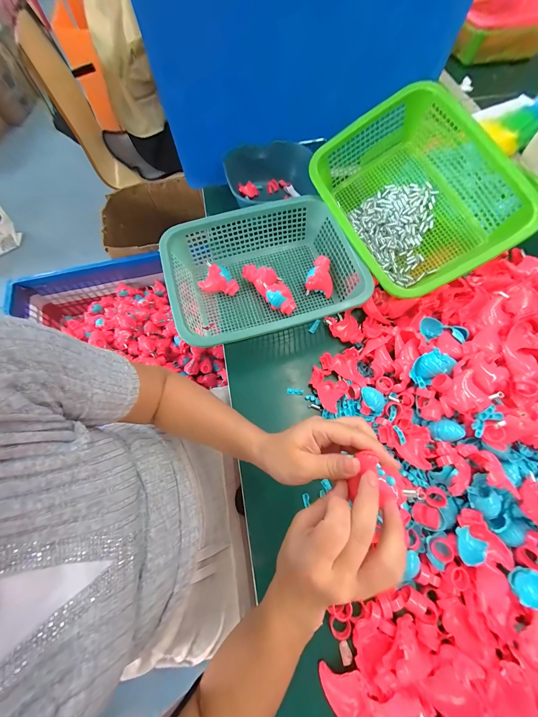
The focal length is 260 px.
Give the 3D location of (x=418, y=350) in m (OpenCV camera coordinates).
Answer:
(0.253, -0.014, 0.441)

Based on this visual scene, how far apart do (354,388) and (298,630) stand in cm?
31.0

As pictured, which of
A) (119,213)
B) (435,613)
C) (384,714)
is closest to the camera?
(384,714)

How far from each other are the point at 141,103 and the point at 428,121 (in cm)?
99.8

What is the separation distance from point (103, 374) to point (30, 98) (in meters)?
2.70

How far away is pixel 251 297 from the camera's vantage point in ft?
1.77

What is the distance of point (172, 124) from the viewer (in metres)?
0.75

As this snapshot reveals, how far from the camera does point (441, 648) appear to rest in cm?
31.6

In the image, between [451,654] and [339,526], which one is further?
[451,654]

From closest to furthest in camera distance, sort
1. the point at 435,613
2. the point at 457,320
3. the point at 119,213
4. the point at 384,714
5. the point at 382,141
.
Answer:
the point at 384,714
the point at 435,613
the point at 457,320
the point at 382,141
the point at 119,213

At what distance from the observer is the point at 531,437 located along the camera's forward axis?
365 mm

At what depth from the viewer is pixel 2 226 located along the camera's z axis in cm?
151.3

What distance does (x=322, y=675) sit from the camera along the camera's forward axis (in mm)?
328

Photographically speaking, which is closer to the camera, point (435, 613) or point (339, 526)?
point (339, 526)

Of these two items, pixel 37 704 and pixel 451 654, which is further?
pixel 451 654

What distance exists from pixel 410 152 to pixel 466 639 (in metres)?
0.82

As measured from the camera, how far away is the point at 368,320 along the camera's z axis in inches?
20.25

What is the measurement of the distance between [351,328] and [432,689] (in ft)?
1.62

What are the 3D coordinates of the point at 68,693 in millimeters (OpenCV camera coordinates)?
(-141, 237, 184)

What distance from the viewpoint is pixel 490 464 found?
1.095ft

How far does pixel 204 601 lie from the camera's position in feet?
1.28

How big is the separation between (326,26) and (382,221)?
0.30m

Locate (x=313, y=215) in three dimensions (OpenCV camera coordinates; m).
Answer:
(0.094, -0.300, 0.545)
